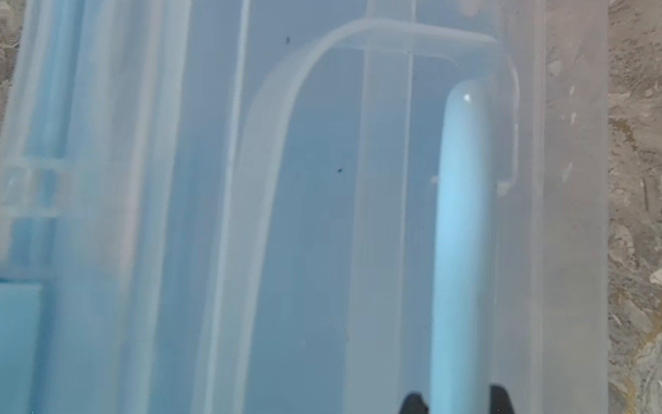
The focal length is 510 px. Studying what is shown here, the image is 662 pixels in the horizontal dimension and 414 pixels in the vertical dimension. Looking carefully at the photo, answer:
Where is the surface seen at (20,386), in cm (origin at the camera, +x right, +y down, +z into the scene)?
(-5.2, 2.8, 10.6)

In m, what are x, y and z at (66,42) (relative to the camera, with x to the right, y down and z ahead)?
(-0.050, -0.031, 0.108)

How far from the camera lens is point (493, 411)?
8.5 cm

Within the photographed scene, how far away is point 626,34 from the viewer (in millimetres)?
173

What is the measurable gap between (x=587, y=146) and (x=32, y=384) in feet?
0.580

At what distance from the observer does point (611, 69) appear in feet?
0.582

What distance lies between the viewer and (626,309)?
0.573 feet

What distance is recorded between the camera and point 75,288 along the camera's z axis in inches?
3.99

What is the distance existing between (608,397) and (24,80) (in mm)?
196

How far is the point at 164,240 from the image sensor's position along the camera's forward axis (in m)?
0.096

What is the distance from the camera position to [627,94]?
17.3 cm

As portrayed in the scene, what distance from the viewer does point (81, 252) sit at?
0.100 m

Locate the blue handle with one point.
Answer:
(460, 237)
